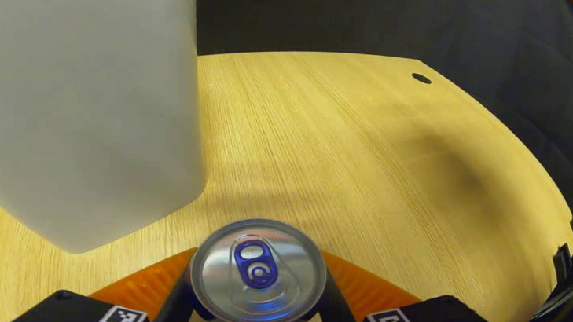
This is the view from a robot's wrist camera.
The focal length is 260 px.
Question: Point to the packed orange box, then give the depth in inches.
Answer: No packed orange box in view, so I can't say.

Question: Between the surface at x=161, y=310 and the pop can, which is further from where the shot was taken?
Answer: In terms of distance to the camera, between the pop can and the surface at x=161, y=310 the larger belongs to the pop can.

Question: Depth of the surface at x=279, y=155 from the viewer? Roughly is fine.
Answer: The surface at x=279, y=155 appears at a camera distance of 13 inches.

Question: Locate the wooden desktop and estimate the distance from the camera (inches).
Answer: x=379, y=164, 13 inches

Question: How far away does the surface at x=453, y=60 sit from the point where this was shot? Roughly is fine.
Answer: The distance from the camera to the surface at x=453, y=60 is 29 inches.

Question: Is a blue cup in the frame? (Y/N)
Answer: N

